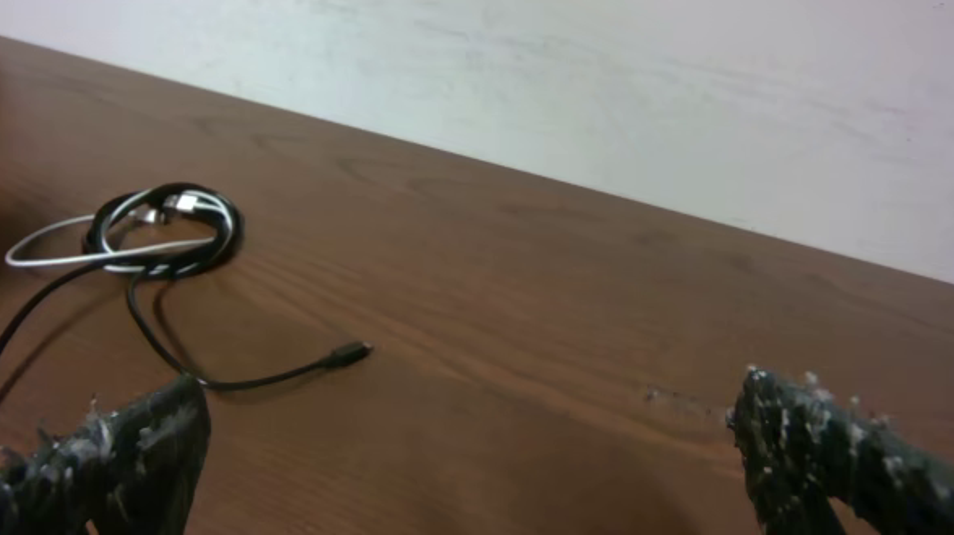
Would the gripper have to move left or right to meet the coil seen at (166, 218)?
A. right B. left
B. left
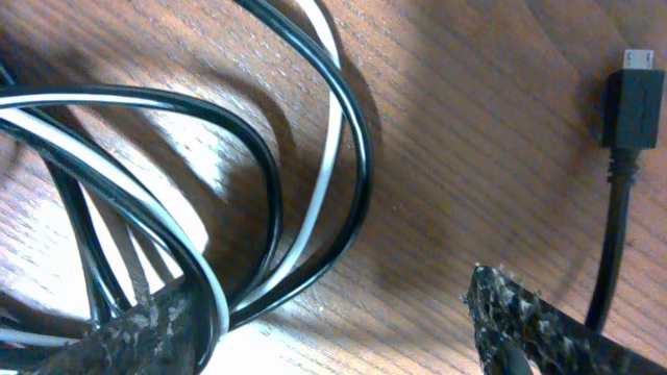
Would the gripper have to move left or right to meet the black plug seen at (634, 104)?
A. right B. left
A. right
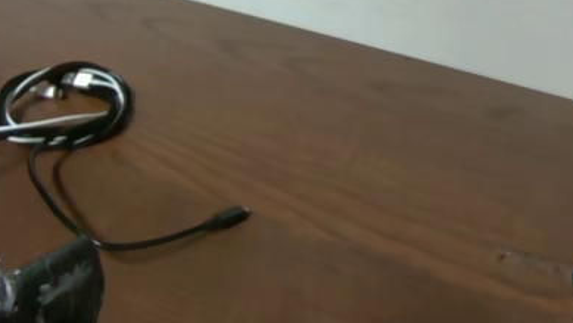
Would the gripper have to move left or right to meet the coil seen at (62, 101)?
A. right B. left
B. left
